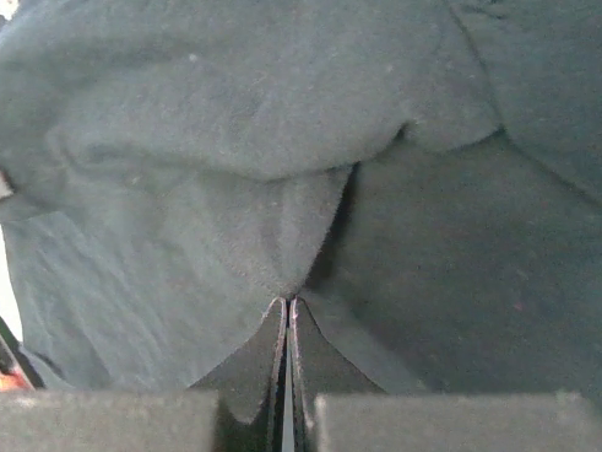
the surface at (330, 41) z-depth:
13 centimeters
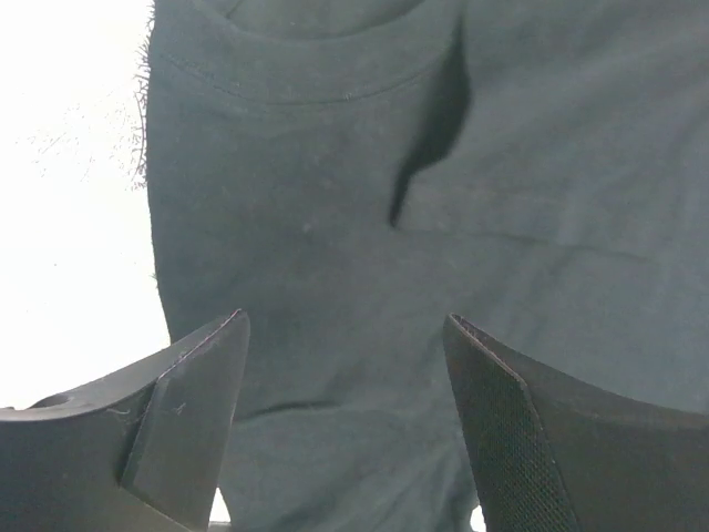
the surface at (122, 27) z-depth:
13 centimeters
